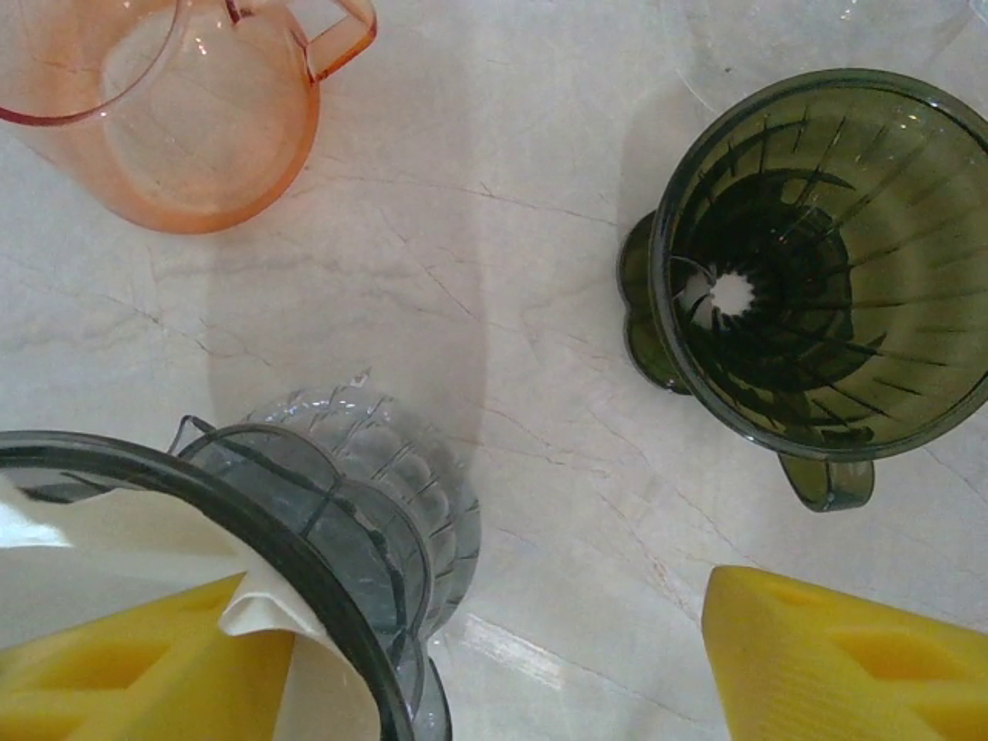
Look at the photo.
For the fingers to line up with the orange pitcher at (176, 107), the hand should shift 12.8 centimetres to the left.
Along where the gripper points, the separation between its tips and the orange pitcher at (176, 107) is 19.7 centimetres.
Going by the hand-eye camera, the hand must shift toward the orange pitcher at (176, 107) up.
